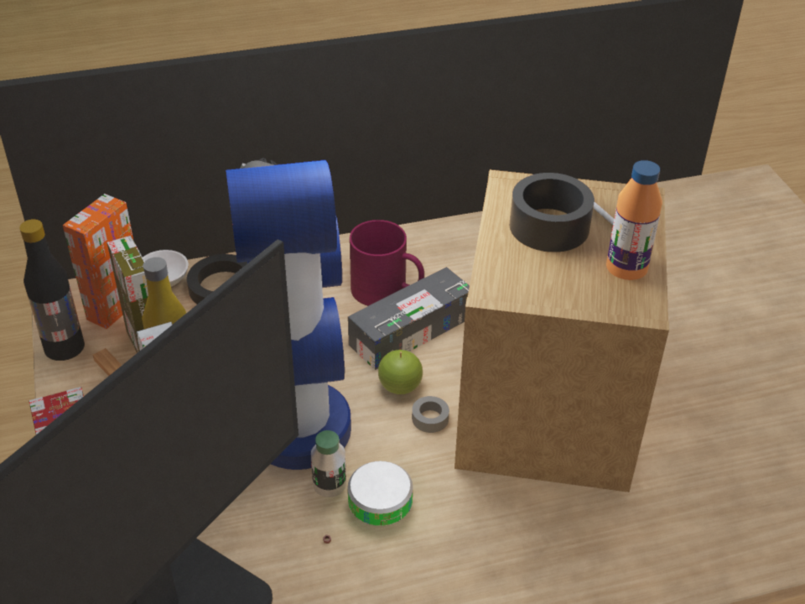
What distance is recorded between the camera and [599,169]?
2187mm

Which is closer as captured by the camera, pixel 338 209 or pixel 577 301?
pixel 577 301

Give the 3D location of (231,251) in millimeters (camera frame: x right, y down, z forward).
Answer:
(-329, -97, 2064)

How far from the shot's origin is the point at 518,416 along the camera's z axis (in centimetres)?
137.0

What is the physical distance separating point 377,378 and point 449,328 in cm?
15.0

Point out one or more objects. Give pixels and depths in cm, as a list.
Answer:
- box (408, 316): 159.5 cm
- can (380, 493): 138.3 cm

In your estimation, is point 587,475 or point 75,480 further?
point 587,475

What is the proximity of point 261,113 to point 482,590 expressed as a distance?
3.126ft

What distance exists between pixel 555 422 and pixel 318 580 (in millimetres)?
356

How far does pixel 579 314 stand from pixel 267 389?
374 millimetres

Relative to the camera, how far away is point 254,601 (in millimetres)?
1293

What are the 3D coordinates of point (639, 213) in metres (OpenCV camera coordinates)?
(0.272, -0.101, 1.232)

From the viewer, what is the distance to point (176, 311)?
145.6 centimetres

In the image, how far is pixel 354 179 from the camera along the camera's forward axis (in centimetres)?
203.3

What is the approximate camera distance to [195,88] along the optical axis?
1817 millimetres

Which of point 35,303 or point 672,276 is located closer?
point 35,303

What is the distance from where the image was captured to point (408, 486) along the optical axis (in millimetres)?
1392

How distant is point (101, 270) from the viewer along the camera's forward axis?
159.2cm
